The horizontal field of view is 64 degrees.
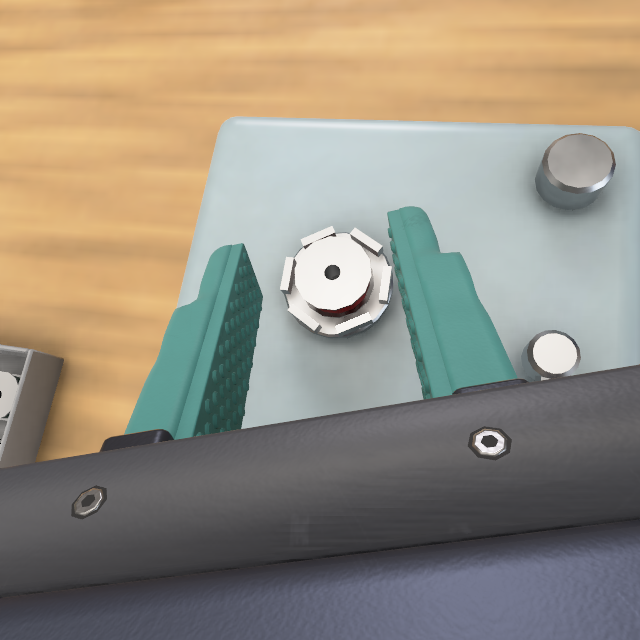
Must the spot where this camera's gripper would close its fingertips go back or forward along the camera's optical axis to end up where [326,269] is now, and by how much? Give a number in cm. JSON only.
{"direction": "forward", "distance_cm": 3.2}

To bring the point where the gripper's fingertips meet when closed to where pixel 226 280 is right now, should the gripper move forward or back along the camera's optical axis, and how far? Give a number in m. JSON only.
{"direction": "back", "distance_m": 0.019}

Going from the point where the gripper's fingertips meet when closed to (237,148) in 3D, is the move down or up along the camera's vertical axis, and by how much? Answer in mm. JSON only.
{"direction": "up", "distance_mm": 56}

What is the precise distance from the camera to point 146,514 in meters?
0.062

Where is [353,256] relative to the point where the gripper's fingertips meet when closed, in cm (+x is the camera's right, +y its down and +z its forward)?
(1.1, -0.4, 3.0)

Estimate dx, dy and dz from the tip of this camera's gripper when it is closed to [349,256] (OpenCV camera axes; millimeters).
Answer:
(10, -4, 31)

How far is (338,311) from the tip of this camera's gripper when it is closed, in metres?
0.037

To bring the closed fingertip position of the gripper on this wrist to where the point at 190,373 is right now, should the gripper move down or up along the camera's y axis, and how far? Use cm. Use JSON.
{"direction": "down", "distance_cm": 3.0}

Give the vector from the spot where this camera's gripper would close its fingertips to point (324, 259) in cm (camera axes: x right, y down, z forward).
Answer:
(0.1, -0.3, 3.2)

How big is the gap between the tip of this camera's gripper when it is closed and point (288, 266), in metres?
0.042

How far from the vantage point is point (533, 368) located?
16.2cm

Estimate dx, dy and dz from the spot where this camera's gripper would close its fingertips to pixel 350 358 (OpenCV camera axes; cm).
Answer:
(1.1, 3.3, 3.8)

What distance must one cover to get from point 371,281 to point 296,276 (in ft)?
0.092

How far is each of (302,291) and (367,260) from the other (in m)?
0.026

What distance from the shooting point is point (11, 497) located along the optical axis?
69 mm

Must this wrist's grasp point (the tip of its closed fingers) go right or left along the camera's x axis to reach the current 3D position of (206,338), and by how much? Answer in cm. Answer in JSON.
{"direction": "left", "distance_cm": 2.6}

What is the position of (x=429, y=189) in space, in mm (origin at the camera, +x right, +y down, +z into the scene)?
(43, -52, 202)

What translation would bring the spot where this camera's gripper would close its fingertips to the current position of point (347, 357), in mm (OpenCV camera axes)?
(10, 33, 39)

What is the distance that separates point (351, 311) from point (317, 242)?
0.028 m

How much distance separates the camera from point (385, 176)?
8.13 inches
